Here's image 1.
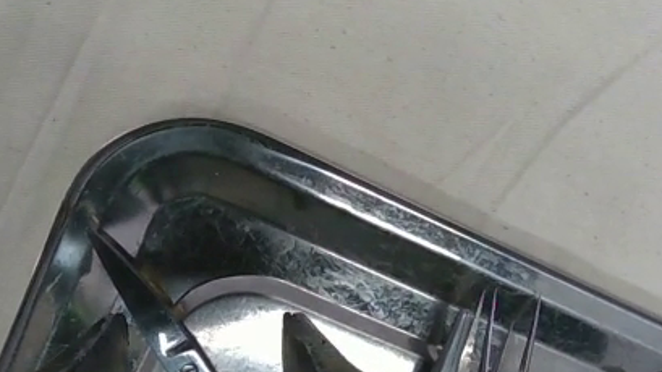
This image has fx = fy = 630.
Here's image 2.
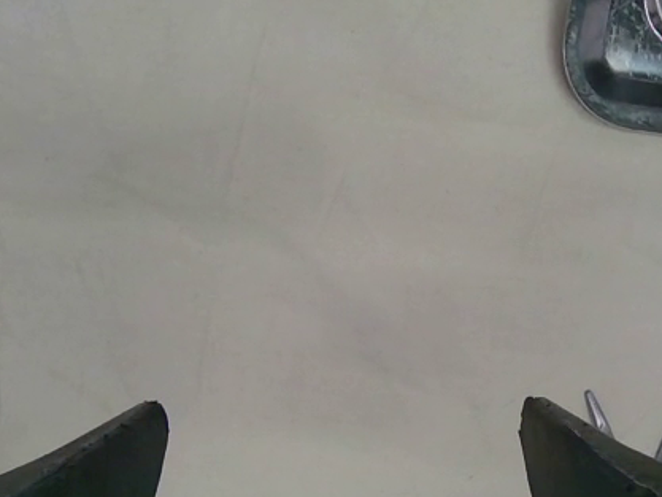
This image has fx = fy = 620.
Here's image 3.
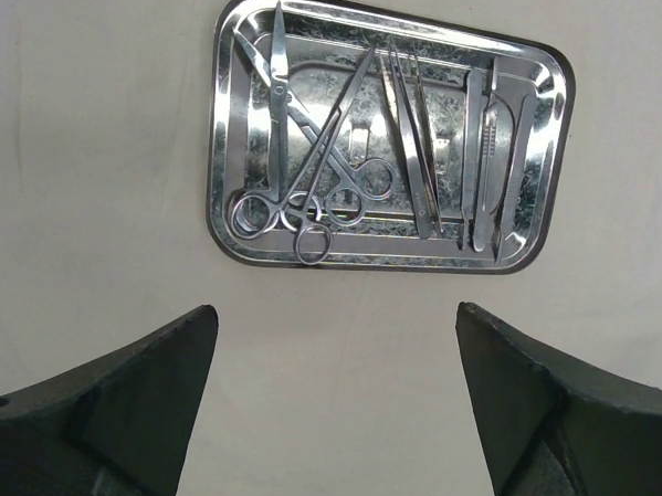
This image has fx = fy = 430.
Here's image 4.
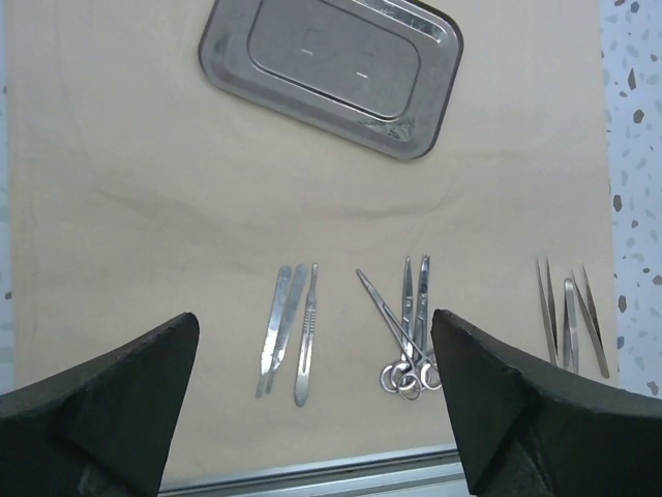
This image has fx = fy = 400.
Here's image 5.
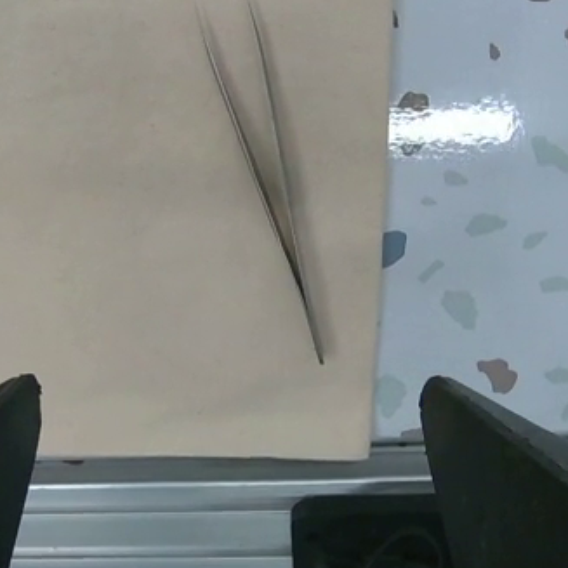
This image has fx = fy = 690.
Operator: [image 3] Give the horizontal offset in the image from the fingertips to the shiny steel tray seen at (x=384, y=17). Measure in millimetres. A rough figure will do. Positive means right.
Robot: +24
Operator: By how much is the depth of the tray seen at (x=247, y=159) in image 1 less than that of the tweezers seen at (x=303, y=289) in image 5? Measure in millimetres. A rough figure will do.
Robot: 96
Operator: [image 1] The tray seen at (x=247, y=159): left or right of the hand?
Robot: right
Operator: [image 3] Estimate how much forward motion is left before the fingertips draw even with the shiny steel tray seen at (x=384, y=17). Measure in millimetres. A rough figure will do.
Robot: 200
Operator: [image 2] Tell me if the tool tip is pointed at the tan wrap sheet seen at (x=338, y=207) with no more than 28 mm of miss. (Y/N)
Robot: N
